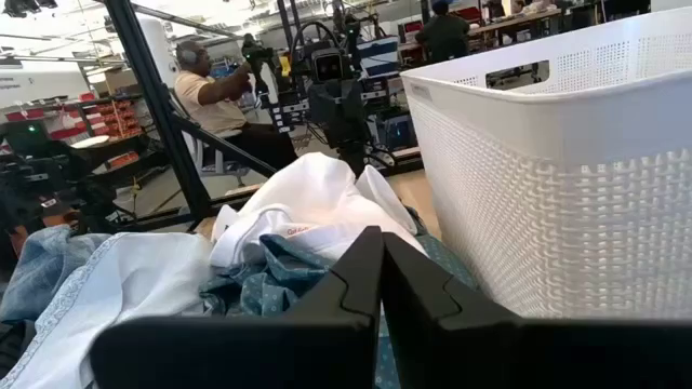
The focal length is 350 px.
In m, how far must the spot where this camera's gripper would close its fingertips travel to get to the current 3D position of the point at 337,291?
0.04

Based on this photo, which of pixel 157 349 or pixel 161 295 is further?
pixel 161 295

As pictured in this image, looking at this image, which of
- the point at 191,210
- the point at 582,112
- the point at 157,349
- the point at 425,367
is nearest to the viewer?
the point at 157,349

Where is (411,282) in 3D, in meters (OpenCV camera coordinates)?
(0.014, 0.018, 0.073)

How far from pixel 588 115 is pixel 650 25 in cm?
37.0

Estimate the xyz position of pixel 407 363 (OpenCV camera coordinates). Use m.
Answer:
(0.014, 0.038, 0.078)

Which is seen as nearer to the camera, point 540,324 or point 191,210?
point 540,324

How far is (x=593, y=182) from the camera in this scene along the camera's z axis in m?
0.15

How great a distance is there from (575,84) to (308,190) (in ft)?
1.14

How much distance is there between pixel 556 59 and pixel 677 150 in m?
0.33

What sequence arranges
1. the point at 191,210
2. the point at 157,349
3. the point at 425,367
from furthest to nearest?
the point at 191,210 > the point at 425,367 > the point at 157,349

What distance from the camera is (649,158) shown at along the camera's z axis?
0.14m

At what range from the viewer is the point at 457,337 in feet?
0.17

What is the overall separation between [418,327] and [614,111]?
0.13 metres

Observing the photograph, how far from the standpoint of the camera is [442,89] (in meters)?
0.26

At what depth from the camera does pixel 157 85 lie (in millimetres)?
716

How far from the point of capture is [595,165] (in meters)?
0.15

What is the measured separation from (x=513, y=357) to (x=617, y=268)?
175 mm

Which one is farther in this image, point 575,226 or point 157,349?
point 575,226

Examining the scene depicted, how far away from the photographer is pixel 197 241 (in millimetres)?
353

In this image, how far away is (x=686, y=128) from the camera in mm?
134

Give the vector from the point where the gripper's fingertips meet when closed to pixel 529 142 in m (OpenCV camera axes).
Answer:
(0.076, -0.043, 0.055)

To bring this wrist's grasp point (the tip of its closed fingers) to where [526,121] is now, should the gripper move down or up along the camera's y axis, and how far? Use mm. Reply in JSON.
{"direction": "up", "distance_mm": 52}

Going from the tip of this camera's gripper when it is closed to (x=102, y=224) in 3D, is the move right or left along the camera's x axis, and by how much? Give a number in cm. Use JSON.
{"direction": "left", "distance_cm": 56.3}

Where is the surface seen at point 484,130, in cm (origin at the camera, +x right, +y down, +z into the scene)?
(8.3, -3.8, 20.6)

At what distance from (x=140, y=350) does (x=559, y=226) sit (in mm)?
185

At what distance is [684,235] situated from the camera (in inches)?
6.16
